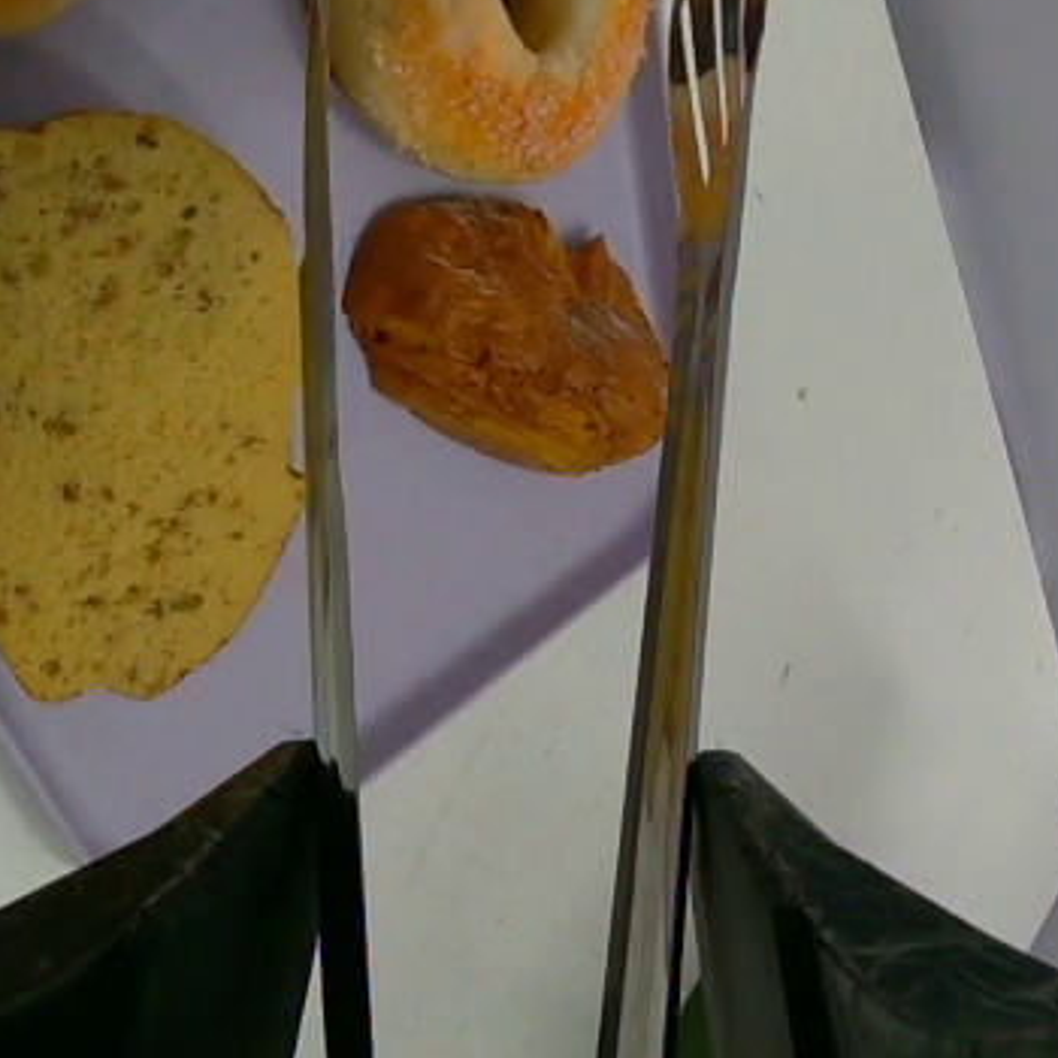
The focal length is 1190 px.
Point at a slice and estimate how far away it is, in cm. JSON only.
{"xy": [77, 282], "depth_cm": 20.4}
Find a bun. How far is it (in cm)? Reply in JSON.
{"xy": [515, 340], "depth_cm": 28.1}
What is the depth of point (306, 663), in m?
0.30
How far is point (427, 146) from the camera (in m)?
0.26
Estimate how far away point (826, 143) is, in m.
0.39
